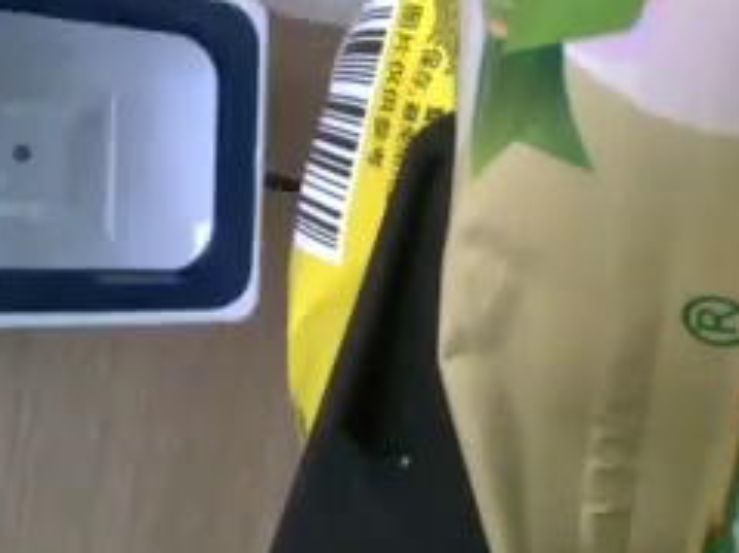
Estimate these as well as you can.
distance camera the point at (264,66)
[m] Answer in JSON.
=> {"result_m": 0.284}
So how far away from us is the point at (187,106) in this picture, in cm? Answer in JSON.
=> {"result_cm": 27.4}
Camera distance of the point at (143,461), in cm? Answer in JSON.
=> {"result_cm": 33.8}
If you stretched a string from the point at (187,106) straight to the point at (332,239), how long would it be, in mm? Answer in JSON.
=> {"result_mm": 163}
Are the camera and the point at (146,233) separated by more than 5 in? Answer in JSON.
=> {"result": true}
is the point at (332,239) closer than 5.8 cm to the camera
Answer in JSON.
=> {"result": false}
